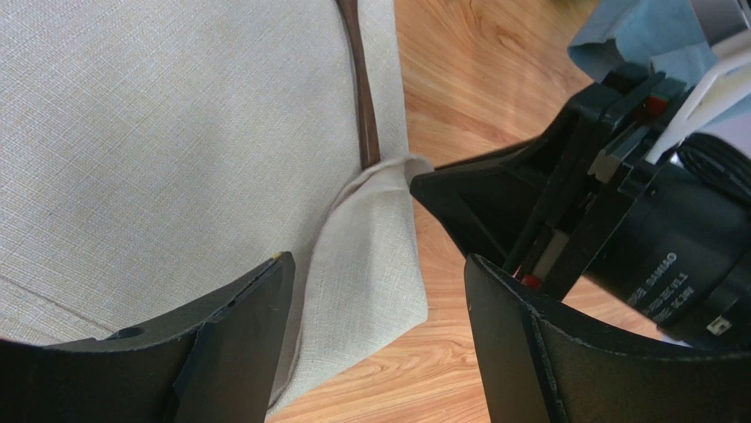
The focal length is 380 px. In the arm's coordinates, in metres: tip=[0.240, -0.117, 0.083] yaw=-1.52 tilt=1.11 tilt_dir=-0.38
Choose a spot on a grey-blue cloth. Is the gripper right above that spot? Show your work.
Grey-blue cloth: at (645, 33)
Where the gripper would land: (289, 257)
Gap right in the image ≈ 0.242 m
Gap up in the image ≈ 0.173 m
Image right, in the arm's axes = (cos(yaw), sin(yaw)) = (cos(-1.52), sin(-1.52)) = (0.051, -0.999)
Image up, in the arm's axes = (-sin(yaw), cos(yaw)) = (0.999, 0.051)
Move = gap right × image right + gap up × image up = 0.242 × (0.051, -0.999) + 0.173 × (0.999, 0.051) = (0.185, -0.233) m
New position = tip + move = (0.240, -0.117) + (0.185, -0.233) = (0.425, -0.350) m
Length of the move = √(0.185² + (-0.233)²) = 0.298 m
Lined up (within 0.02 m)? 0.298 ≥ 0.02, so no
